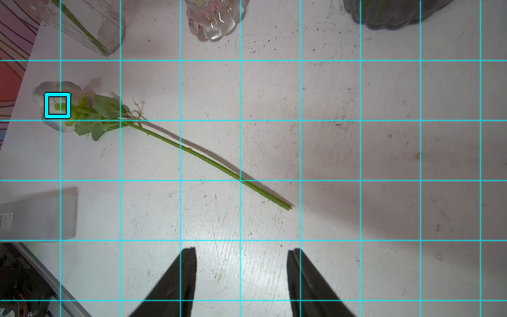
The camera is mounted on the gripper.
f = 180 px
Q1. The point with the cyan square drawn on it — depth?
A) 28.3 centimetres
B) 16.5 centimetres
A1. A

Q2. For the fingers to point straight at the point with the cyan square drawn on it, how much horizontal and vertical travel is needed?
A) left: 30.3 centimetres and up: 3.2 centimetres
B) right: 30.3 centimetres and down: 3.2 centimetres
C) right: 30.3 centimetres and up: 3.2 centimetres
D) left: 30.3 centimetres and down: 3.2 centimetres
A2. A

